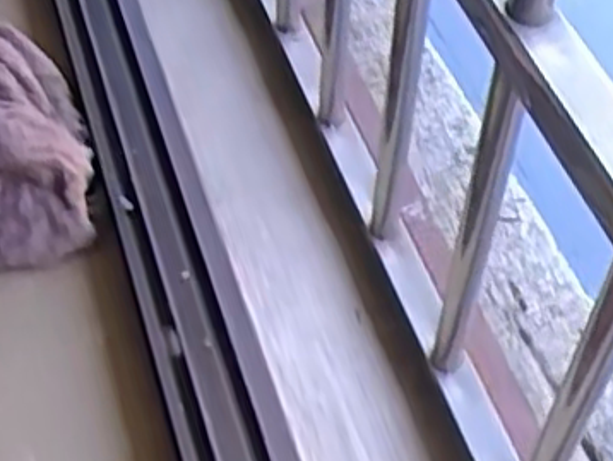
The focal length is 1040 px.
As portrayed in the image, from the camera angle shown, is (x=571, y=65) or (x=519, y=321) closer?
(x=571, y=65)

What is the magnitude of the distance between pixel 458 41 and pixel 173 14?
58.7cm

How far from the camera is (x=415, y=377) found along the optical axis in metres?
0.676

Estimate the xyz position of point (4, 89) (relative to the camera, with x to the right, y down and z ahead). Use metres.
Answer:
(-0.209, -0.098, 0.735)

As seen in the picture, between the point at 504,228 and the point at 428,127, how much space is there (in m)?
0.204

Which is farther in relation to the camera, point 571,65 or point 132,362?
point 132,362

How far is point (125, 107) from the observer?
809mm

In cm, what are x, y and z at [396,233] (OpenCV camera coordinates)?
(6.2, 0.2, 71.4)

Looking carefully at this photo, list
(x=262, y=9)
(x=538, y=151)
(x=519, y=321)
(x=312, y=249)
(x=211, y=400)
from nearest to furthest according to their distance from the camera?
(x=211, y=400)
(x=312, y=249)
(x=262, y=9)
(x=519, y=321)
(x=538, y=151)

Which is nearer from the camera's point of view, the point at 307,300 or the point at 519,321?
the point at 307,300

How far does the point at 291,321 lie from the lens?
68.8 centimetres

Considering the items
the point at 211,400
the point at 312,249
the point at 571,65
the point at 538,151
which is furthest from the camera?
the point at 538,151

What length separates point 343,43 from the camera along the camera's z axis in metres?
0.759

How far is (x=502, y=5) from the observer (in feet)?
1.424

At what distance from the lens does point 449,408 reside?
0.654 meters

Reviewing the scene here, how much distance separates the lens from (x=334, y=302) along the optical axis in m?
0.683

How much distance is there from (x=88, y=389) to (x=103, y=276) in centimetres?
7.5

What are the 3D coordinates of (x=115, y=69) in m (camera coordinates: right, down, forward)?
(-0.152, -0.128, 0.835)

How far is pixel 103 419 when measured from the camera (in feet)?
2.066

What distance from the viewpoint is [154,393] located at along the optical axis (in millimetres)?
637

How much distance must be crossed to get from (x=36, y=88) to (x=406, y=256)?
286 mm

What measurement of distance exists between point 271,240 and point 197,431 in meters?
0.146

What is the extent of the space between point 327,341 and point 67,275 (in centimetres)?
17.0
